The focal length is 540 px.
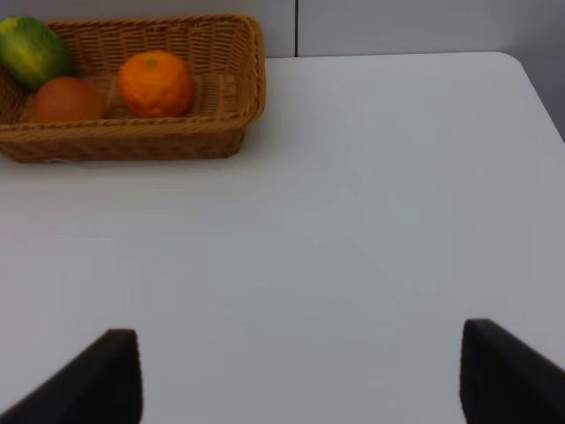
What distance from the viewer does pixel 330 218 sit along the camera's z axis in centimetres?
50.0

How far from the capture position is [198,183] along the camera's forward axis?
53.1 cm

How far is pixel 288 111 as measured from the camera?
60.4 centimetres

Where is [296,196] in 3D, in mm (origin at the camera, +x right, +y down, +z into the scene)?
(12, -17, 519)

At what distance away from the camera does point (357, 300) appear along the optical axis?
442 millimetres

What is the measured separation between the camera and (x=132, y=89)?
540 millimetres

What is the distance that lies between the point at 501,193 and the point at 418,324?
0.175 m

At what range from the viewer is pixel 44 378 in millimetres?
97

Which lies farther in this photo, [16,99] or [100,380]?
[16,99]

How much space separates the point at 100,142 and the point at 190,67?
0.175 metres

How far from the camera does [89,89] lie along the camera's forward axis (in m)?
0.544

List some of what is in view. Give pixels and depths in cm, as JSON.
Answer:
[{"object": "tan basket", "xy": [230, 106], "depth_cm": 59.5}]

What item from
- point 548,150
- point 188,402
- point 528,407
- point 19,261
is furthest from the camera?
point 548,150

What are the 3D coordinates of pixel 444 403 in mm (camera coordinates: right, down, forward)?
(114, 135, 386)

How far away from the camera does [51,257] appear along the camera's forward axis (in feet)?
1.546

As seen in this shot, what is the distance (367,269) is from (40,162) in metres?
0.344

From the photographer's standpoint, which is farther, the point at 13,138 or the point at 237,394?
the point at 13,138

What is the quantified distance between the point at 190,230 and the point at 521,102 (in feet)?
1.316
